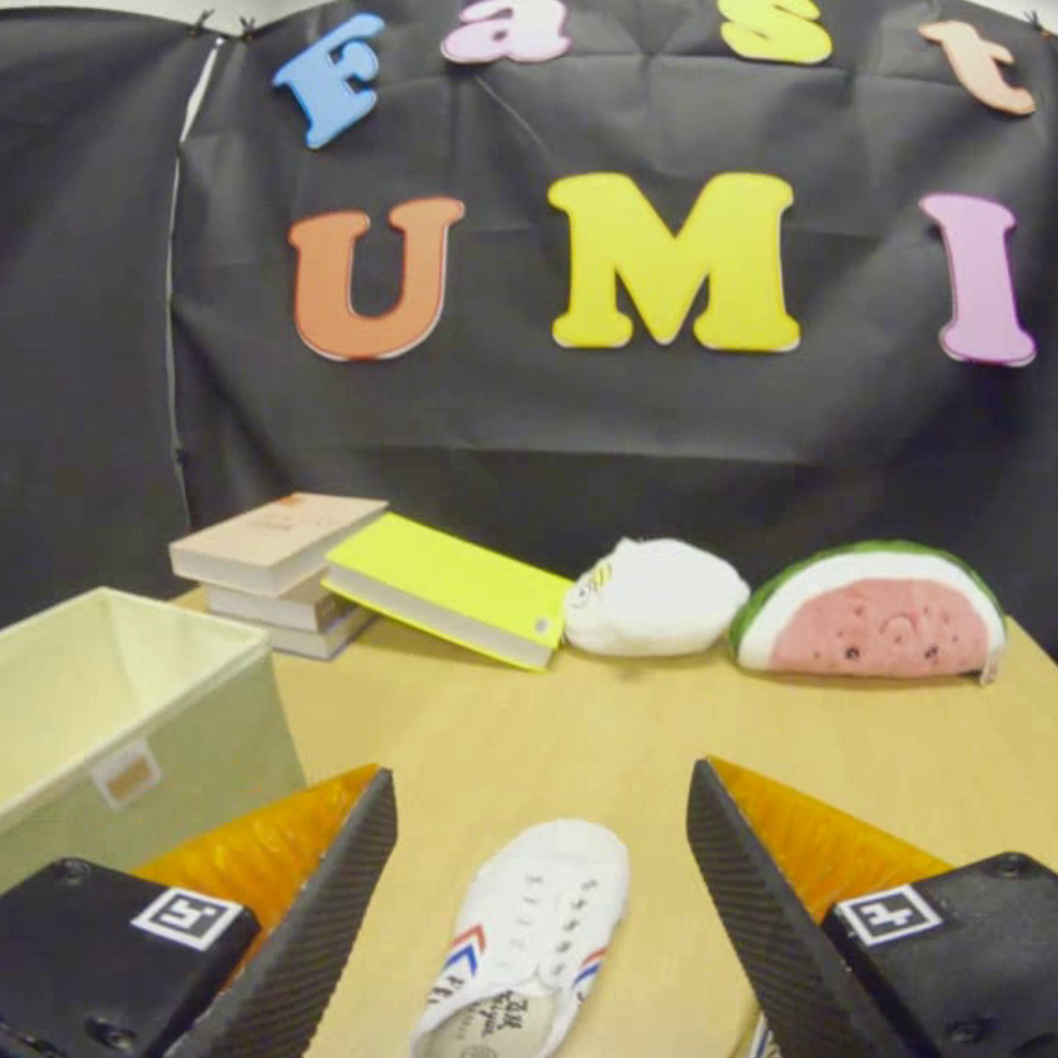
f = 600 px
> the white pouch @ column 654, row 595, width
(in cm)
19.4 cm
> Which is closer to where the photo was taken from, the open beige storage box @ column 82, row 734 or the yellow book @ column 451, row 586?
The open beige storage box
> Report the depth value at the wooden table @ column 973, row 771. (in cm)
34.9 cm
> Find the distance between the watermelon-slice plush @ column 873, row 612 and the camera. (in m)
0.519 m
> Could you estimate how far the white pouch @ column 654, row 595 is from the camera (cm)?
59.1 cm
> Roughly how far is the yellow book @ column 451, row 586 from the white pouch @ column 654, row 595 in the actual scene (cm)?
21.3 cm
